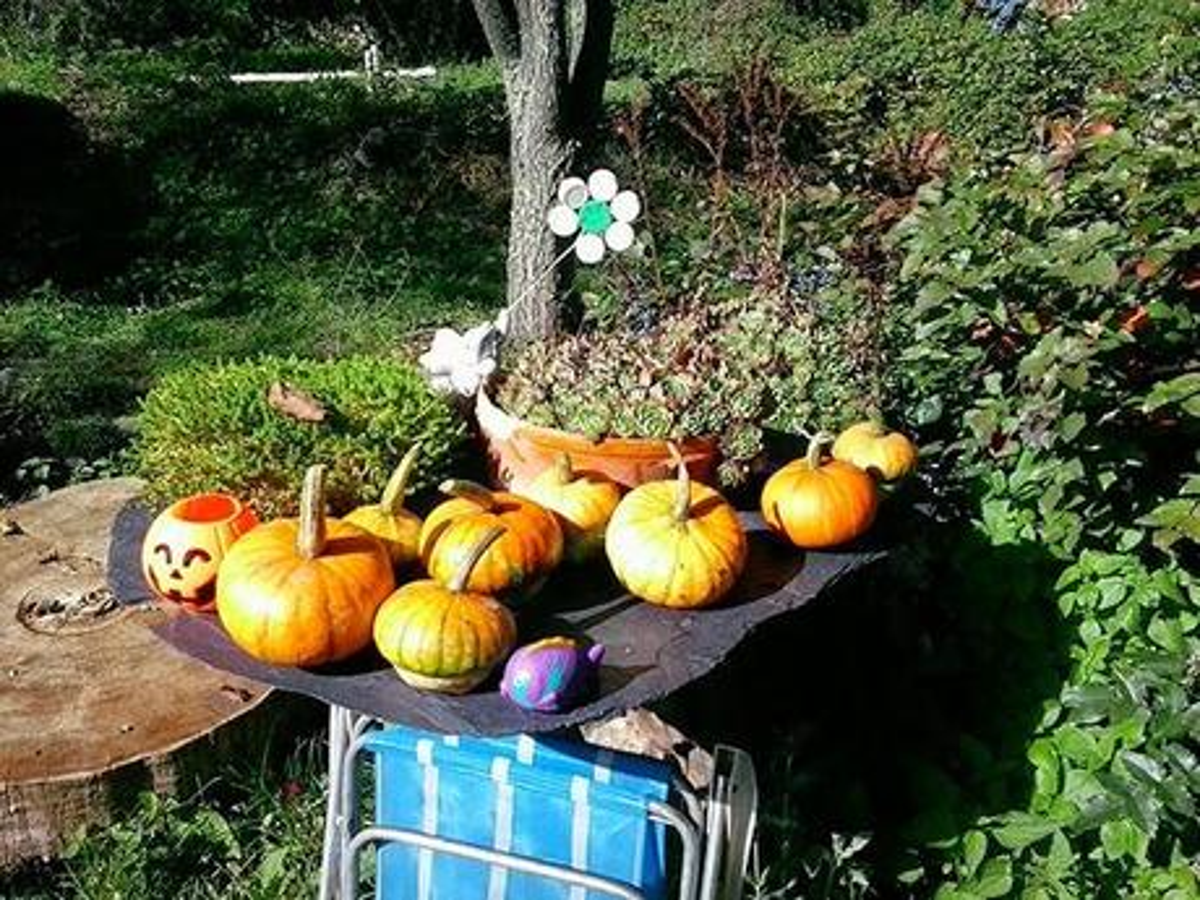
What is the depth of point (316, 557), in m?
2.00
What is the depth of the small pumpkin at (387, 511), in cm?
218.9
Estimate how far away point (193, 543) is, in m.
2.12
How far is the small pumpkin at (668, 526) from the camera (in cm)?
214.6
